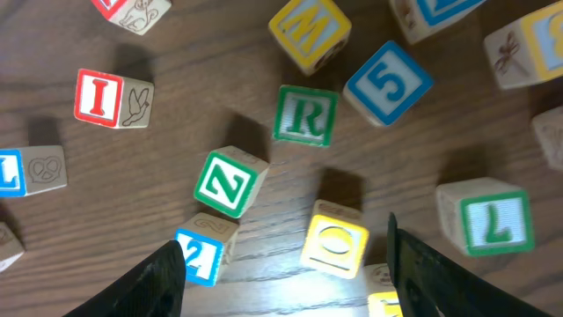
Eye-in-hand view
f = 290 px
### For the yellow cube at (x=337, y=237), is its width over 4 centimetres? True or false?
False.

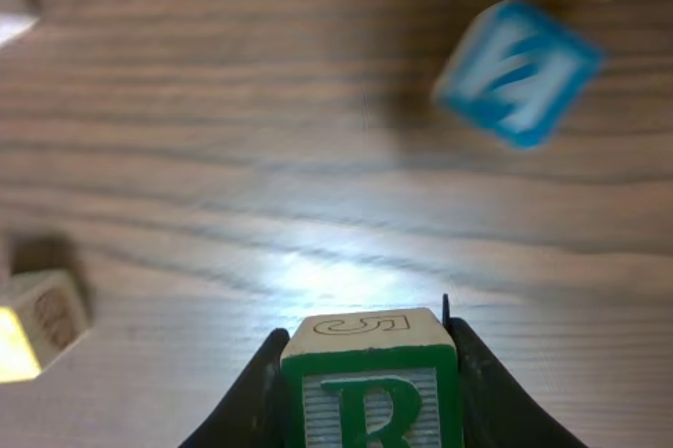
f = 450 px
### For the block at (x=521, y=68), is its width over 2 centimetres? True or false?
True.

